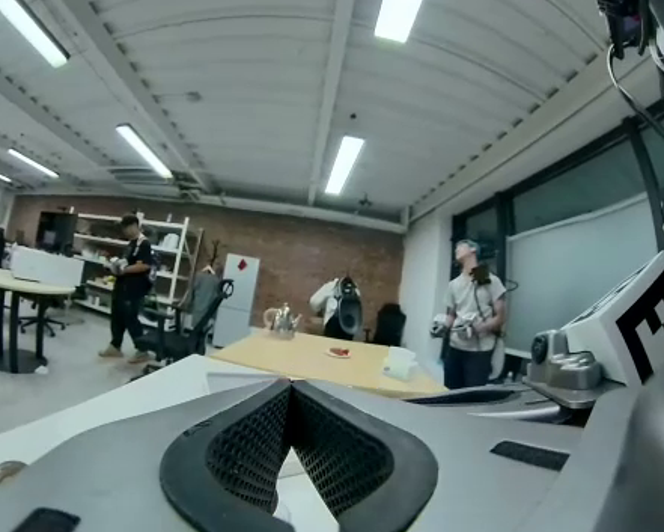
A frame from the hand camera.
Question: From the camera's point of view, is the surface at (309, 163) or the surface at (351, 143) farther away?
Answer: surface at (309, 163)

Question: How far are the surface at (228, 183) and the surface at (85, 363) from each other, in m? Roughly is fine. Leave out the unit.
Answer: 3.6

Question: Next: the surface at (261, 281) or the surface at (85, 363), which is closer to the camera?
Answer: surface at (85, 363)

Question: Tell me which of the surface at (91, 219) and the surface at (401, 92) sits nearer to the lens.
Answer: surface at (401, 92)

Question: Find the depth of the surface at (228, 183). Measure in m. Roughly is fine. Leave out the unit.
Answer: 3.8

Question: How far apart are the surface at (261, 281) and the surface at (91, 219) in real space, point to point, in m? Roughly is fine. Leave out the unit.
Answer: 3.8

